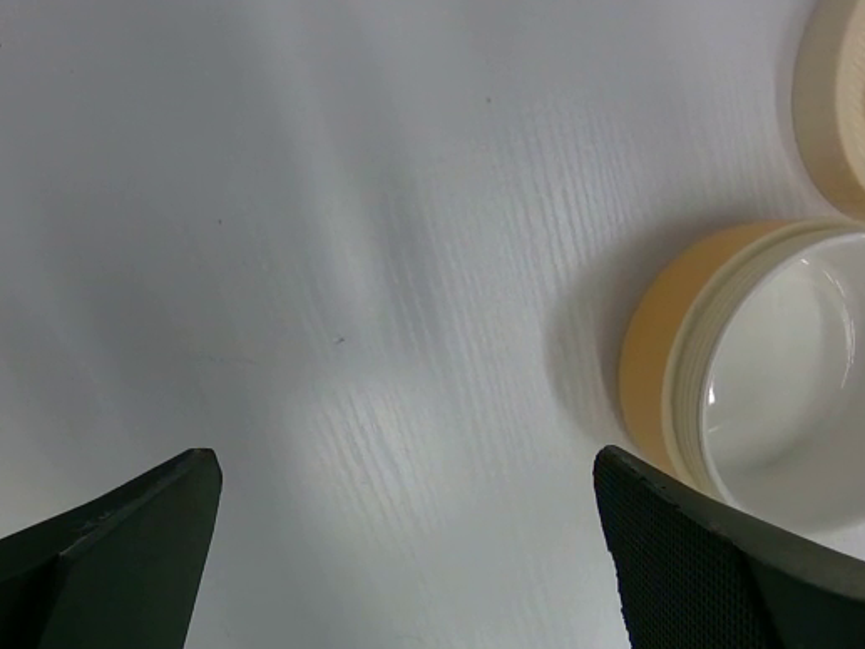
### My fingers vs the lid near (859, 79): how far apart, left to right in cm? A rough figure will do. Count left as positive.
-17

### how far forward along the gripper's axis is the lid near (859, 79) relative to the finger tips
Give it in cm. A rough figure will do.
16

